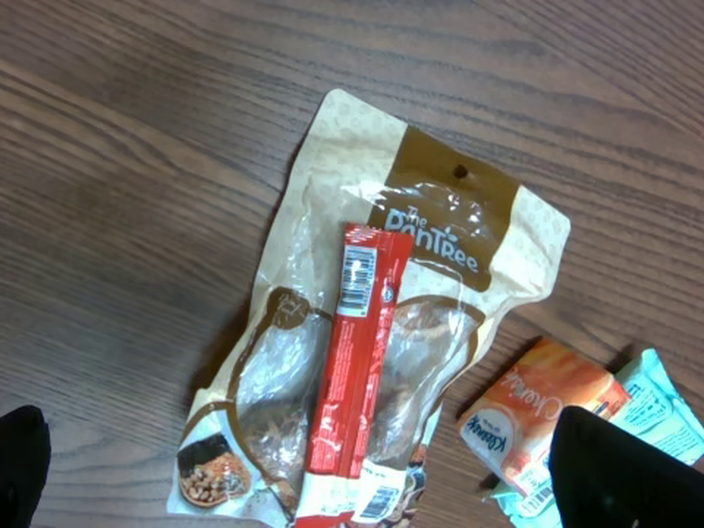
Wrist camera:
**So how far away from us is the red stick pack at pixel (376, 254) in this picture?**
The depth is 22.1 centimetres.

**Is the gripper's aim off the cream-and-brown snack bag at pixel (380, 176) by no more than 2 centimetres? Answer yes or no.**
No.

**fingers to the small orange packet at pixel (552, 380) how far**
The gap is 21.0 centimetres.

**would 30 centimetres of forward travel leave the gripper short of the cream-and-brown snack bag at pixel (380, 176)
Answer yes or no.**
No.

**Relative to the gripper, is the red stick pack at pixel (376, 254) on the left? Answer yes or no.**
No.

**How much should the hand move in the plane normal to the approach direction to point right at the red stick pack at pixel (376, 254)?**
Go 3.9 centimetres to the right and 2.1 centimetres down.

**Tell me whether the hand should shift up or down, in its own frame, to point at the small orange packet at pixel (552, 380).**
Shift down.

